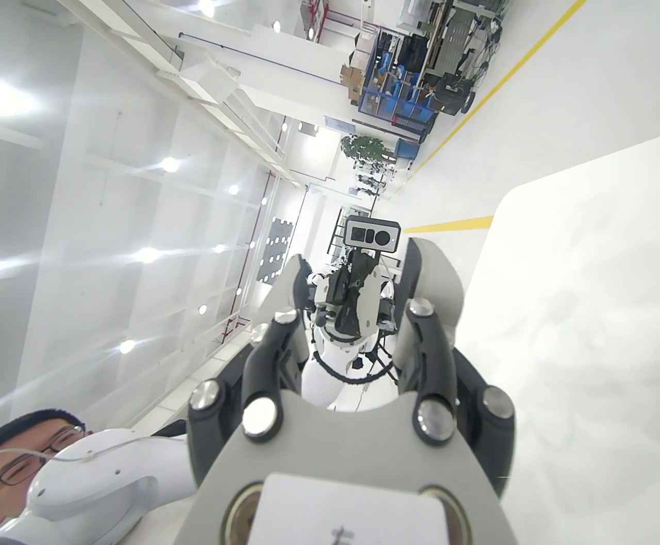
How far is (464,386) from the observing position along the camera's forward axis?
74mm

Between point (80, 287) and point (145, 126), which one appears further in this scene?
point (145, 126)

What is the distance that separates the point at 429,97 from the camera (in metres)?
3.91

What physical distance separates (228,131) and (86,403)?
6852mm

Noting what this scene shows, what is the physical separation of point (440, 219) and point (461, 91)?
179.4 cm

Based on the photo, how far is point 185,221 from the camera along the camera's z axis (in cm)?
572.4

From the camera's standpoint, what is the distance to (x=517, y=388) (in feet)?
1.07

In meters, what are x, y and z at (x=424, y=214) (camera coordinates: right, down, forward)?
(1.127, -0.610, 3.458)

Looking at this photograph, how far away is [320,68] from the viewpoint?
4.88 m

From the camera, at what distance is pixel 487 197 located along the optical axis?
6.257ft

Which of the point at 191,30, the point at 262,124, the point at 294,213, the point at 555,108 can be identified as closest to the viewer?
the point at 555,108

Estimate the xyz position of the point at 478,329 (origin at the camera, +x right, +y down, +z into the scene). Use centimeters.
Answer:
(25.1, 14.6, 44.6)

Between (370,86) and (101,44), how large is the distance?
15.568 ft

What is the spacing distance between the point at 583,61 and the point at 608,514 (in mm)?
2125

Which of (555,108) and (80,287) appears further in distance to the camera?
(80,287)

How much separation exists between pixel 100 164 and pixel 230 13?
3864mm

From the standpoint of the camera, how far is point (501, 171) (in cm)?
183.2

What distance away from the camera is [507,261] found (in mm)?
436

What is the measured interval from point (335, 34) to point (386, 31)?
2649mm

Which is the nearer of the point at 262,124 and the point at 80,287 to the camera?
the point at 80,287

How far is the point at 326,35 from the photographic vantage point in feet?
20.14

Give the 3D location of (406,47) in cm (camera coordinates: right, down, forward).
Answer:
(94.5, -345.8, 382.4)

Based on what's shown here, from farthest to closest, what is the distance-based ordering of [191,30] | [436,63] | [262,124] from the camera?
[262,124] → [191,30] → [436,63]
